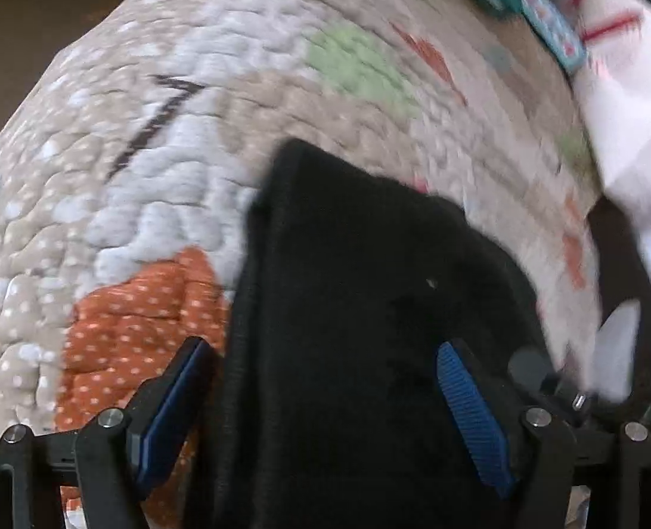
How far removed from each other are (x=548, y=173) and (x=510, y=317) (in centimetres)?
37.5

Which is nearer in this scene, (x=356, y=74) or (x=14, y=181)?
(x=14, y=181)

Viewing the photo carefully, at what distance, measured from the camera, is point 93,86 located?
13.0 centimetres

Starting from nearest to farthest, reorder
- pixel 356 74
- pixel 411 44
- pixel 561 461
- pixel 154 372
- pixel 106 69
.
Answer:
pixel 561 461
pixel 154 372
pixel 106 69
pixel 356 74
pixel 411 44

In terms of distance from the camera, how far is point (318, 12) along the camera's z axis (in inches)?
8.26

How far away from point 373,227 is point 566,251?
370 mm

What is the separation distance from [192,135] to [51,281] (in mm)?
81

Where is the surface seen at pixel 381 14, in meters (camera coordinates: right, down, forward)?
(0.049, -0.214, 0.259)

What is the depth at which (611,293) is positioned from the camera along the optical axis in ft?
1.66

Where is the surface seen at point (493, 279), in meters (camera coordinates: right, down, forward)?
(0.084, 0.008, 0.169)

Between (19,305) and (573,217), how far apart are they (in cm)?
60.1

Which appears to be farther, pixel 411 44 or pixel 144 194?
pixel 411 44

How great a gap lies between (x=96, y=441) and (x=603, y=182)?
739 mm

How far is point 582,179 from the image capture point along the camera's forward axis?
23.58 inches

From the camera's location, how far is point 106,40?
14.4 cm

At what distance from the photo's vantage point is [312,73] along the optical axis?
186 millimetres

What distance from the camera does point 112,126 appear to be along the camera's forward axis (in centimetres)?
12.5

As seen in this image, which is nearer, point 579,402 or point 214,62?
point 579,402

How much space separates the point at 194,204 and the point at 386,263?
83 mm

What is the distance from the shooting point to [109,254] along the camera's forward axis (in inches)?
4.36

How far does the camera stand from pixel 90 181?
0.12 meters

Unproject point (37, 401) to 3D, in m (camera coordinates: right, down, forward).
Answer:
(-0.092, 0.046, 0.085)

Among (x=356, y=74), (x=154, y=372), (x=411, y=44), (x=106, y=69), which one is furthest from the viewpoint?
(x=411, y=44)
